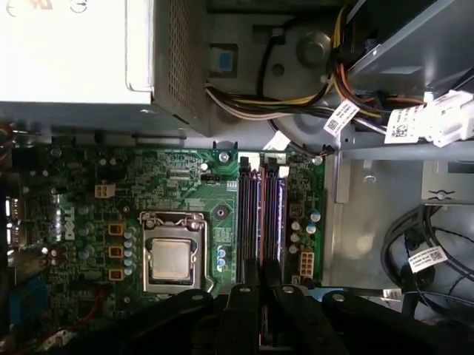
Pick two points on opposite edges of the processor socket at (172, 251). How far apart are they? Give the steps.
Physical size ≈ 5.0 cm
Edges: (143, 253), (206, 250)
Size in the image = √((206 − 143)² + (253 − 250)²) = 63 px
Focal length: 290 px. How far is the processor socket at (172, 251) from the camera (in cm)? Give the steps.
Distance from the camera = focal length × physical size / size in the image = 290 × 5.0 / 63 = 23.0 cm
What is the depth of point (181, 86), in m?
0.123
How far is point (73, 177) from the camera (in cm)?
22.9
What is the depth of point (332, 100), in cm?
22.9
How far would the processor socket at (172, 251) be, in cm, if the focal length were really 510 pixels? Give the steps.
Distance from the camera = focal length × physical size / size in the image = 510 × 5.0 / 63 = 40.5 cm
